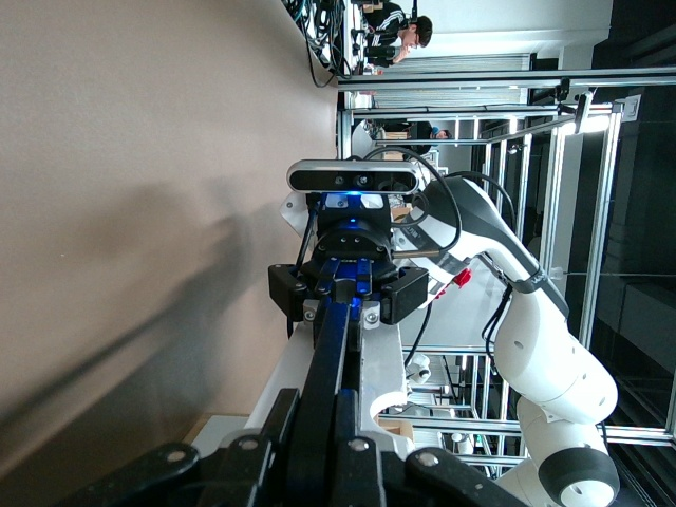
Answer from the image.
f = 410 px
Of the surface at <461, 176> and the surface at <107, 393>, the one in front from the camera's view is the surface at <107, 393>.
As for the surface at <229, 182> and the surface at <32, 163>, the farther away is the surface at <229, 182>.
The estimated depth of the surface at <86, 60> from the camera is 0.25 meters.
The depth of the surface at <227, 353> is 0.48 meters.
